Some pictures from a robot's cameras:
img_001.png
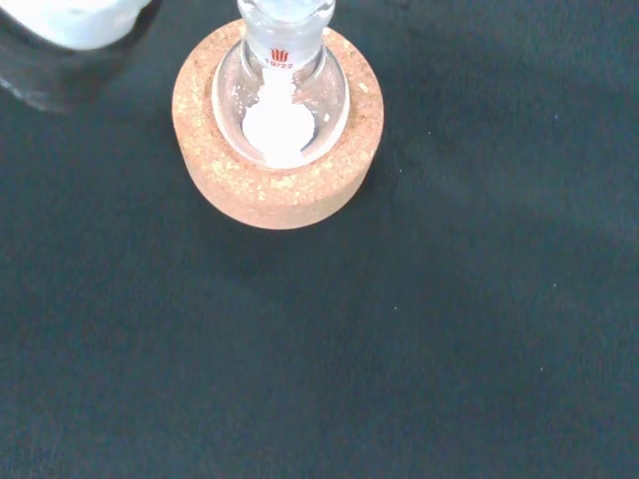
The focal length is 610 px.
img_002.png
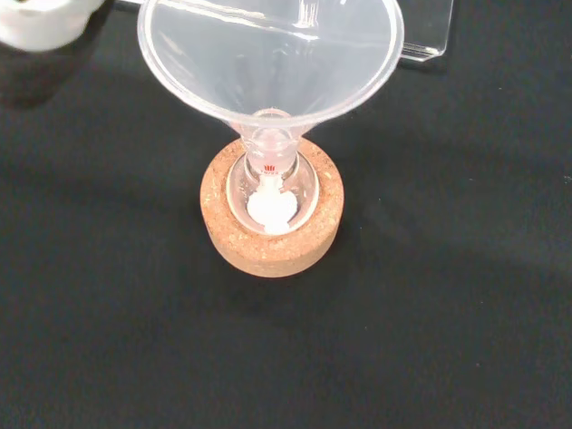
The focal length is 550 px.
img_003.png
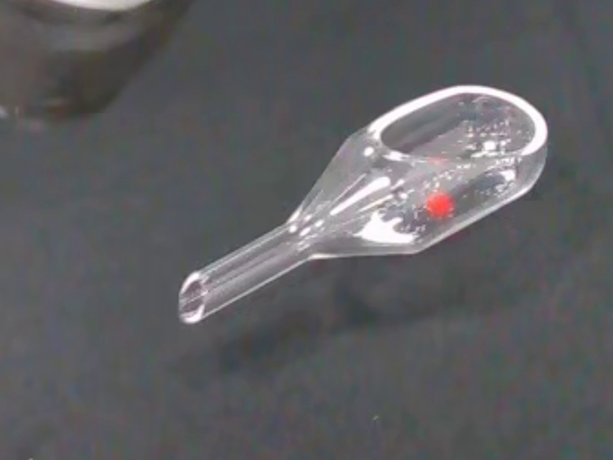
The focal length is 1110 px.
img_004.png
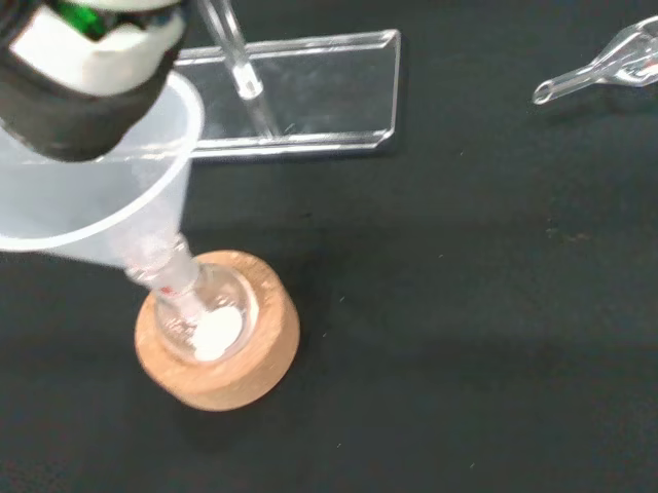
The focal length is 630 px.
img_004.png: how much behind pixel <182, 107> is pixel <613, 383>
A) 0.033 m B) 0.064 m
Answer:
B)
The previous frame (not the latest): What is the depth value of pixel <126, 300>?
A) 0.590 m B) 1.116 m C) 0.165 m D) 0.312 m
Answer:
D)
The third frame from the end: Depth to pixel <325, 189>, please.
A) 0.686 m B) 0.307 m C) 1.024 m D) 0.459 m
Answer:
B)
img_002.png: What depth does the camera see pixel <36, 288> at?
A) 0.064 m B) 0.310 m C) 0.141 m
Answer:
B)
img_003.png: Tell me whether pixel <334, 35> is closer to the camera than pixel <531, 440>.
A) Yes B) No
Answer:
B)
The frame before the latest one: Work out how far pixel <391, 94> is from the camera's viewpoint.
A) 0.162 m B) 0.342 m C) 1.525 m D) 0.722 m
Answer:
B)
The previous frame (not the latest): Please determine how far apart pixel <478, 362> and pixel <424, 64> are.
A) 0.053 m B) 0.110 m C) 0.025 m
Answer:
B)
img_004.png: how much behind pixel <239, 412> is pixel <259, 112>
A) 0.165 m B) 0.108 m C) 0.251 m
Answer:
B)
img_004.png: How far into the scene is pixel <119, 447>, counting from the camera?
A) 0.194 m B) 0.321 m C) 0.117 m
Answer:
B)
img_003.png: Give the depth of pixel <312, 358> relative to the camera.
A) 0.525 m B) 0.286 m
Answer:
B)
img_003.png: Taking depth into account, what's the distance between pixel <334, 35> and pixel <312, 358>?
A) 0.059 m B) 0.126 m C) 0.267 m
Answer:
B)
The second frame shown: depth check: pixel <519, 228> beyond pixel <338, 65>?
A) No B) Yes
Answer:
B)
